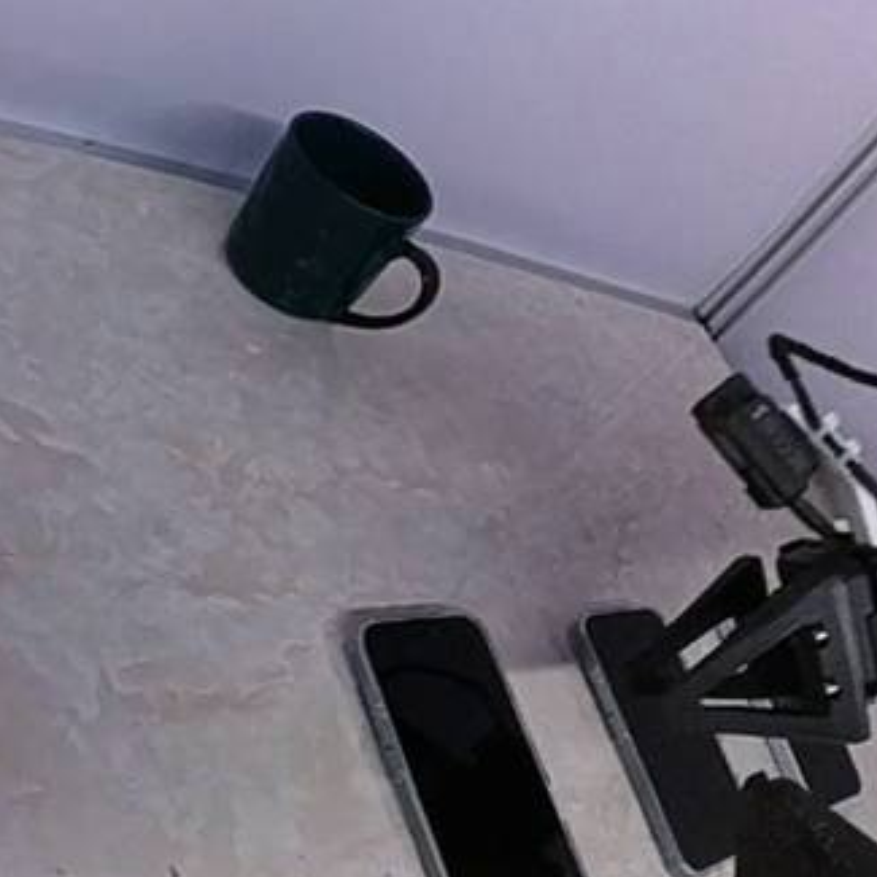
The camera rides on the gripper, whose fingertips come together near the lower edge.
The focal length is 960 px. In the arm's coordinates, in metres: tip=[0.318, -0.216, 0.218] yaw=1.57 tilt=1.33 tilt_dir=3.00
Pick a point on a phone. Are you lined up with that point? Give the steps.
Phone: pixel (492, 840)
Going straight down, the gripper lands: below the picture
Gap right in the picture ~ 0.194 m
Gap up in the picture ~ 0.101 m
Picture right, in the arm's axes = (cos(yaw), sin(yaw)) = (cos(1.57), sin(1.57)) = (0.001, 1.000)
Picture up, in the arm's axes = (-sin(yaw), cos(yaw)) = (-1.000, 0.001)
Move = gap right * picture right + gap up * picture up = 0.194 * (0.001, 1.000) + 0.101 * (-1.000, 0.001) = (-0.101, 0.194) m
Goal = tip + move = (0.318, -0.216) + (-0.101, 0.194) = (0.217, -0.022) m
Length of the move = sqrt((-0.101)**2 + 0.194**2) = 0.219 m
Lined up (within 0.02 m)? 0.219 >= 0.02, so no
